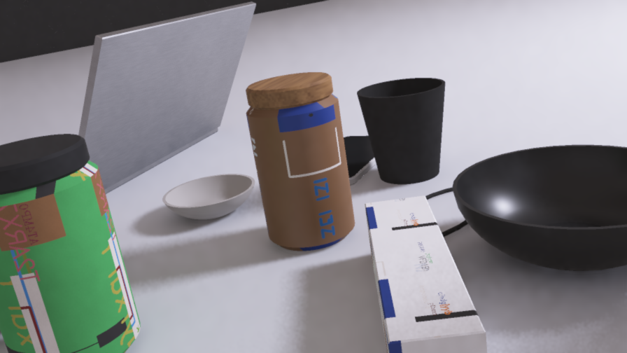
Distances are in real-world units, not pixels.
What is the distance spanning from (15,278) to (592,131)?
589 mm

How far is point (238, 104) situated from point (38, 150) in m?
0.787

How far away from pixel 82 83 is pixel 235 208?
1384 mm

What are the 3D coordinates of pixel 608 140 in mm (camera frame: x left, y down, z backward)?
(-307, -38, -638)

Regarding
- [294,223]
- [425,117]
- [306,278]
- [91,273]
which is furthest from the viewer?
[425,117]

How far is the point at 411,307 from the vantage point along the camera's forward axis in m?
0.311

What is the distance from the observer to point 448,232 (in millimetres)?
479

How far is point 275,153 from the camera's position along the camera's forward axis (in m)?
0.463

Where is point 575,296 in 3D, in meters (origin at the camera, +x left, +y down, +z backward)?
(-0.160, 0.073, -0.374)

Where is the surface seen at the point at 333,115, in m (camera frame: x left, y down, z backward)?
(-0.015, -0.046, -0.467)

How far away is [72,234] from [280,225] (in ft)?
0.586

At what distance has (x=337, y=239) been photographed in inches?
19.23

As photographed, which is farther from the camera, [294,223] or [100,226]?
[294,223]

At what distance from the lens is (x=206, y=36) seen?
0.762 m

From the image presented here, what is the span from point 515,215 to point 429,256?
145 mm

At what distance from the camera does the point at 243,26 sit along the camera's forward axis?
0.849 metres

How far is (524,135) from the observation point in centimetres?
69.6

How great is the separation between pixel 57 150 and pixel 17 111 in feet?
4.143

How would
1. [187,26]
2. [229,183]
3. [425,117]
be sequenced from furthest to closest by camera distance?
[187,26]
[229,183]
[425,117]

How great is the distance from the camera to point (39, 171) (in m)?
0.331

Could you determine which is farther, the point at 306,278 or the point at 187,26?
the point at 187,26

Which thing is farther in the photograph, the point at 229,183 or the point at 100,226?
the point at 229,183

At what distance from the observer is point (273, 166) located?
468mm
